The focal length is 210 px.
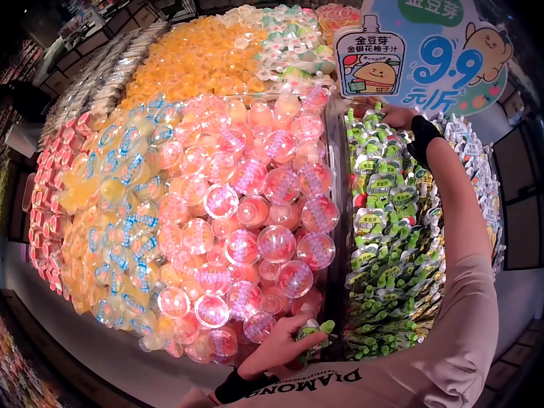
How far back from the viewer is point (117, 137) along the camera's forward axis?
1.314 ft

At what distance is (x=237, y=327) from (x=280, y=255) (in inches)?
9.33

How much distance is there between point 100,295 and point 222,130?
59.6 cm

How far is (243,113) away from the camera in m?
0.496

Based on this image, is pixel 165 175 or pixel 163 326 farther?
pixel 165 175

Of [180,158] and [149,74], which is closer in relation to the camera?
[180,158]

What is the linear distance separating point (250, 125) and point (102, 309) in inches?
26.86

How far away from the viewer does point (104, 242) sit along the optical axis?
41.0 centimetres

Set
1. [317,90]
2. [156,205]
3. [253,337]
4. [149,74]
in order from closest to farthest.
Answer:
1. [253,337]
2. [156,205]
3. [317,90]
4. [149,74]

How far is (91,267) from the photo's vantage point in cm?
40.5

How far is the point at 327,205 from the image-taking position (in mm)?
400

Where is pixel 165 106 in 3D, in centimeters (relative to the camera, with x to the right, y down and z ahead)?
(-29.1, -27.4, 48.2)

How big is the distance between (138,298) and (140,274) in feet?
0.228

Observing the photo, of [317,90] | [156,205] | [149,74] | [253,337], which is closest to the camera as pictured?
[253,337]

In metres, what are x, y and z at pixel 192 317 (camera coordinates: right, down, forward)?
(-0.188, 0.280, 0.429)

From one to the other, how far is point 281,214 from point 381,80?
417 millimetres

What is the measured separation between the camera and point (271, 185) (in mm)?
416

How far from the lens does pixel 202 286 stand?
39.3 centimetres

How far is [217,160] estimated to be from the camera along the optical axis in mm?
432

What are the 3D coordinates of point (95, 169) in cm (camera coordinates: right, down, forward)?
(-43.0, -8.7, 37.2)

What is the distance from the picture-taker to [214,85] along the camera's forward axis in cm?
58.6

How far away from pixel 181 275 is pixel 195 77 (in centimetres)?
61.4
